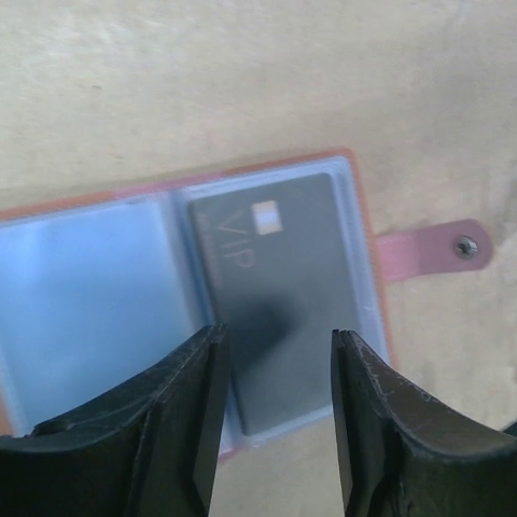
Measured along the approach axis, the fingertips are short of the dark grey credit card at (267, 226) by 35 millimetres.
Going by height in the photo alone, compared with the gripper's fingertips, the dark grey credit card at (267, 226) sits higher.
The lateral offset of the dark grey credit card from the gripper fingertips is 5 millimetres left.
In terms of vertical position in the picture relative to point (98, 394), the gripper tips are further up.
